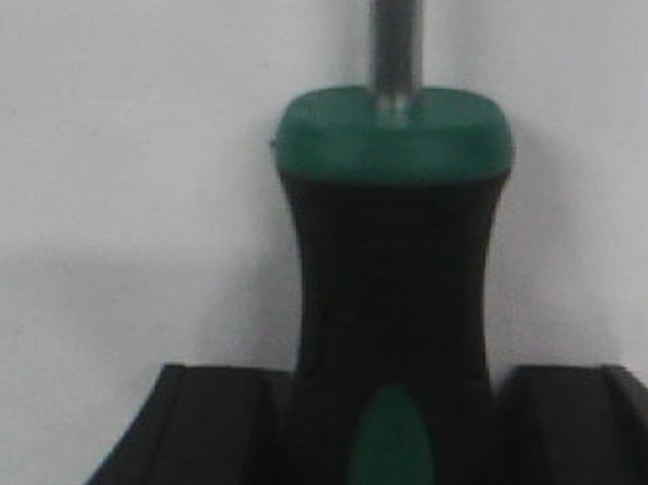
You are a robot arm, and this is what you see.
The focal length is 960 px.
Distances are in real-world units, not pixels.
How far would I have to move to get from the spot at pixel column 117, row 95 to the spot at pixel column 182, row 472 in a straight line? Approximately 0.043 m
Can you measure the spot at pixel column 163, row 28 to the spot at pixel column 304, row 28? Approximately 0.015 m
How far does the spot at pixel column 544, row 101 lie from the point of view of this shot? Approximately 0.106 m
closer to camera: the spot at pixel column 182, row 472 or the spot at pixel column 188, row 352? The spot at pixel column 182, row 472
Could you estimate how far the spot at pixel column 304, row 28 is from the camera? Approximately 0.105 m
